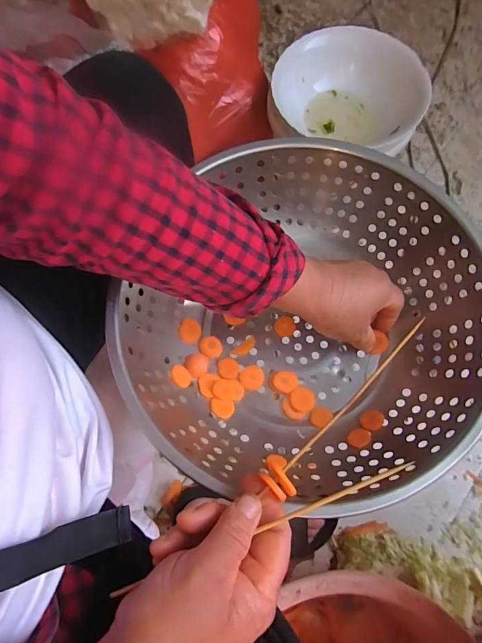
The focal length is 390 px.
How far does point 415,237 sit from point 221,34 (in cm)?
45.7

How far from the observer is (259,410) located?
393 mm

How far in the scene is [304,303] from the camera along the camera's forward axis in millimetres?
321

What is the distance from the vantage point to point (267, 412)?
391mm

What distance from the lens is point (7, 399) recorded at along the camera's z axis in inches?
9.10

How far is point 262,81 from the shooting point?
68.4cm

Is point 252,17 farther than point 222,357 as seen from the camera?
Yes

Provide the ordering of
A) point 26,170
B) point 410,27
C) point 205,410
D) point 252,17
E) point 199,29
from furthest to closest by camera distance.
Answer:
point 410,27
point 252,17
point 199,29
point 205,410
point 26,170

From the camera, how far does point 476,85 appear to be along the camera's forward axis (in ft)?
2.935

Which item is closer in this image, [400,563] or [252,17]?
[400,563]

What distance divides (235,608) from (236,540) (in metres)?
0.033

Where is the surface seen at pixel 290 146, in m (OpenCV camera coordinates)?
(0.049, -0.171, 0.383)

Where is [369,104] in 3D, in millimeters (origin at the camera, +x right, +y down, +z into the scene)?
(220, -369, 659)

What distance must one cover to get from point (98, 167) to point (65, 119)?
1.05 inches

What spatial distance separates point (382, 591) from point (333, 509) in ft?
0.897

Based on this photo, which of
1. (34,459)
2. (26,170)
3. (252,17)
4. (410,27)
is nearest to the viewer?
(26,170)

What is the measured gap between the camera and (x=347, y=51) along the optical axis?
2.106 ft

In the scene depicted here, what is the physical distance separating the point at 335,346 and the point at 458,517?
441 mm

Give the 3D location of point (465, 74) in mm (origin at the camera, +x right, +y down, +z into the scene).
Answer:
(533, -583, 909)

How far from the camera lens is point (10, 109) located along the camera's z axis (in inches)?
7.25

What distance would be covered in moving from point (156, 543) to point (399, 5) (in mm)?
1280

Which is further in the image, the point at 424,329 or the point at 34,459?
the point at 424,329

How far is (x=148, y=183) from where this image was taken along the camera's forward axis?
0.227 metres
